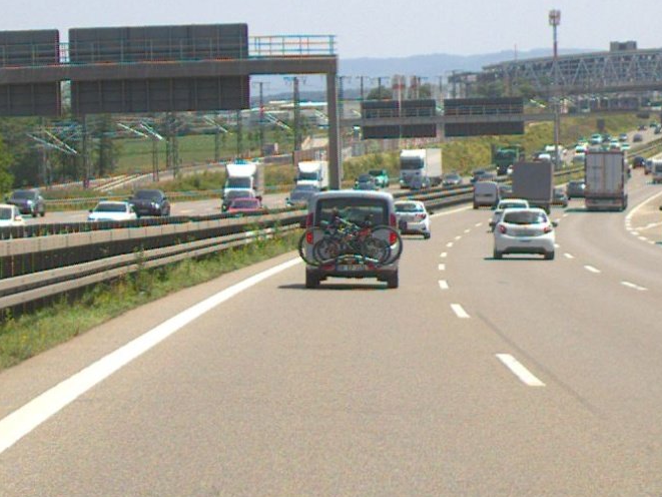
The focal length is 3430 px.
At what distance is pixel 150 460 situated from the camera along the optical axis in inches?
825

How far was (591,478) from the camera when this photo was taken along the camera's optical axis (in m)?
19.7

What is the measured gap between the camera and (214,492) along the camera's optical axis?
60.9 ft

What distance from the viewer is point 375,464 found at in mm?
20514

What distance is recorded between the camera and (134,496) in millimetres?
18337

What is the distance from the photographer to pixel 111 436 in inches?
911

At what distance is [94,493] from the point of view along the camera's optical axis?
18.4m

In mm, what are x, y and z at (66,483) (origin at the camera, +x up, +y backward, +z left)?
(-1297, -19094, 1472)

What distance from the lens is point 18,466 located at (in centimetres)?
2008

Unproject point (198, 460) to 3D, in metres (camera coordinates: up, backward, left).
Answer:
(-1.29, -20.96, 0.81)

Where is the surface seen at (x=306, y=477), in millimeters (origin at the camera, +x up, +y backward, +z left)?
(-1296, -19523, 137)

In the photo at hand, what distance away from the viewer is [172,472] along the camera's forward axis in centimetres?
2007

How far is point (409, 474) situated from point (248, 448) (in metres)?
2.21
